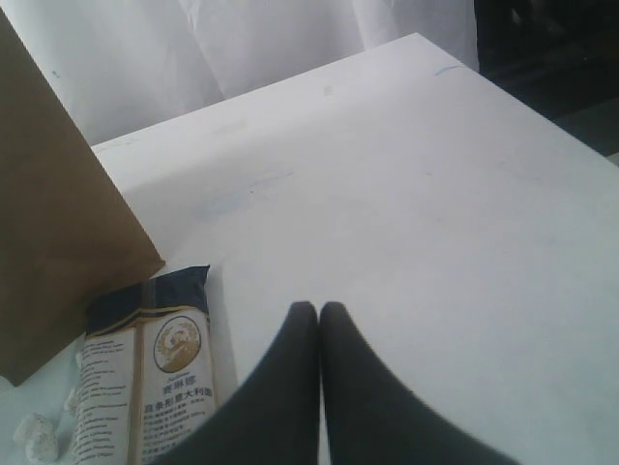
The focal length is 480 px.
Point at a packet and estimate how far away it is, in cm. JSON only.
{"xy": [145, 392], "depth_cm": 28.3}
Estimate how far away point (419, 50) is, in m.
0.642
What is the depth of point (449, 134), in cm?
46.1
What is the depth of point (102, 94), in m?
0.751
